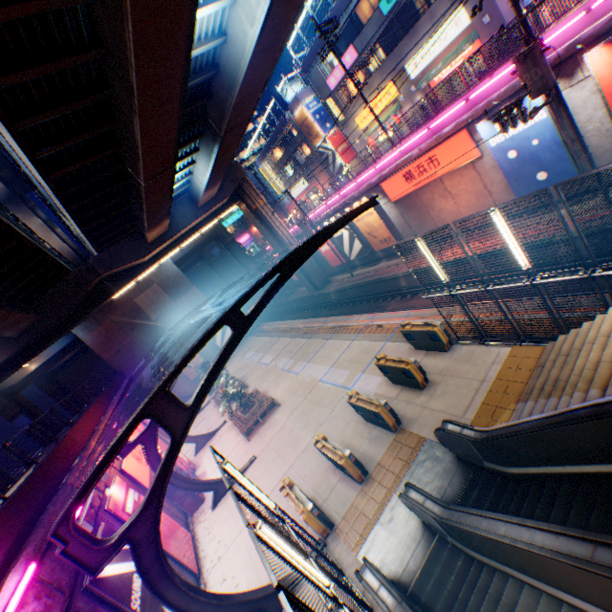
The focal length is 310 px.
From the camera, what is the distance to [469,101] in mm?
15055

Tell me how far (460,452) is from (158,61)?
14.2 metres

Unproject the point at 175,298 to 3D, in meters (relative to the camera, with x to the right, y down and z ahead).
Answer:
(-15.26, -0.84, 35.78)

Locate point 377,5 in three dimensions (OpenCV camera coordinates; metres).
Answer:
(5.66, -23.91, 24.33)

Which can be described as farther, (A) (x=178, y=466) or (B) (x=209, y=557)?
(A) (x=178, y=466)

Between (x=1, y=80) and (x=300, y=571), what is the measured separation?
13.2 m

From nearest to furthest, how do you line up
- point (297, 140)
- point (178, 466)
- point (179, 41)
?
point (179, 41)
point (178, 466)
point (297, 140)

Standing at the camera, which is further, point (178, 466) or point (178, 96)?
point (178, 466)

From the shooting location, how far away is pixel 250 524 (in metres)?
4.78

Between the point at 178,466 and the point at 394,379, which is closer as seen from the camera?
the point at 394,379

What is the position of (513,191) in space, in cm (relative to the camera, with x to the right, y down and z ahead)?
(1060, -582, 1559)

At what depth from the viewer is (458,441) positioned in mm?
7895

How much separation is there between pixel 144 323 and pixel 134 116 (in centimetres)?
2756

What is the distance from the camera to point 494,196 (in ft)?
55.9

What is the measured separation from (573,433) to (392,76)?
102 feet

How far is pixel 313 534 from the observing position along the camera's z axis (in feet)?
32.2

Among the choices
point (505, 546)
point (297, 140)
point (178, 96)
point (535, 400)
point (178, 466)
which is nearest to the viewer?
point (505, 546)

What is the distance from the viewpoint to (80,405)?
45875 millimetres

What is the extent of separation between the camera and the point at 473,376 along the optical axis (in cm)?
1050

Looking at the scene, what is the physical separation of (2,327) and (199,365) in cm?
1914

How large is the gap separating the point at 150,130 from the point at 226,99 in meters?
5.39

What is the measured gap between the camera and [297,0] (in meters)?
11.6

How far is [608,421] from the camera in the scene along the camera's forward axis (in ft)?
13.6
